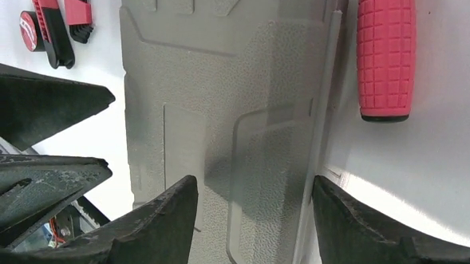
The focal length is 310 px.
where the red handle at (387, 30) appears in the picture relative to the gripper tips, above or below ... above
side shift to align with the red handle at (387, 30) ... 0.050 m right
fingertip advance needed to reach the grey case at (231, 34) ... 0.034 m
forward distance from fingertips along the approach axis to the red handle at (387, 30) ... 0.025 m
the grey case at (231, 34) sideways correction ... 0.008 m left
